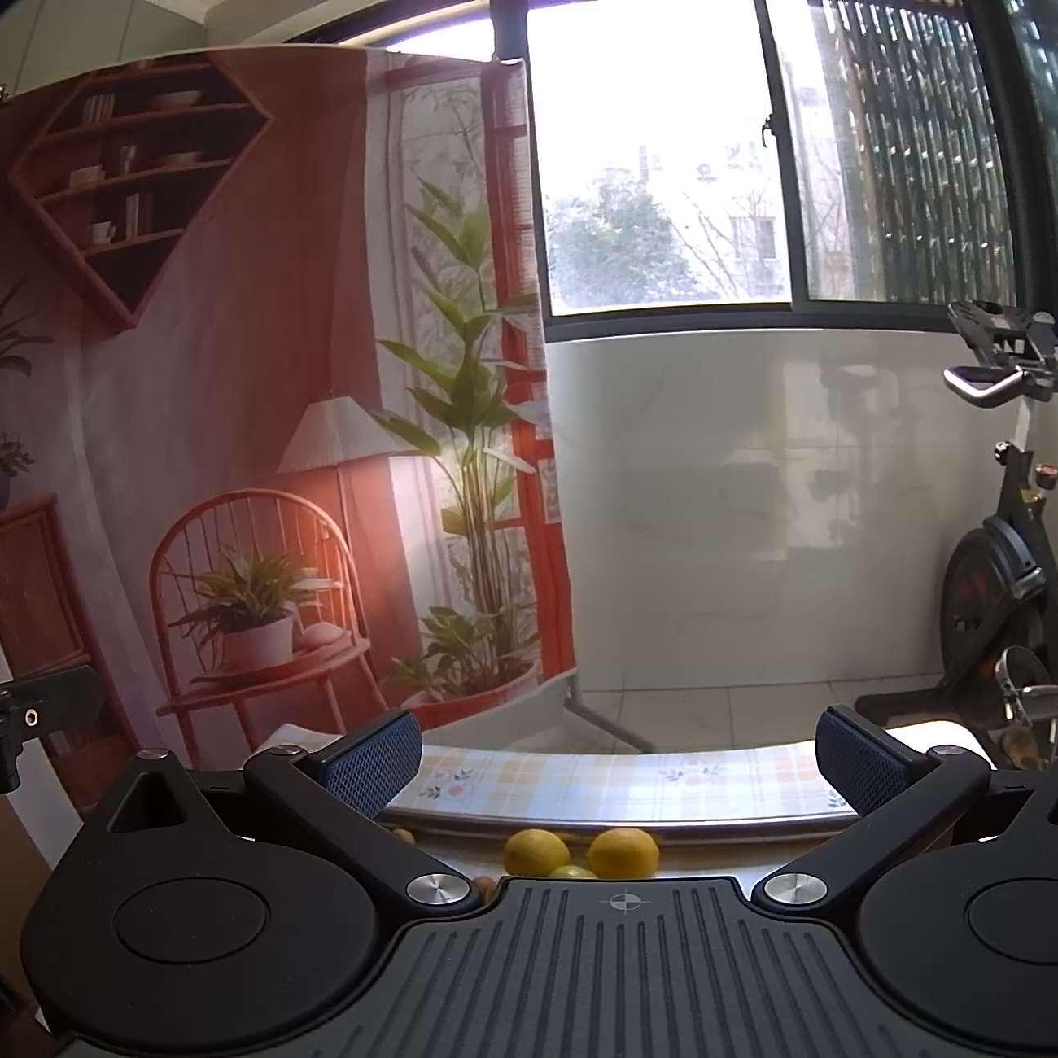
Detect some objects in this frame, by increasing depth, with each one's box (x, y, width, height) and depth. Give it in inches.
- yellow lemon: [587, 828, 72, 52], 19.1 in
- yellow lemon: [504, 829, 67, 48], 19.1 in

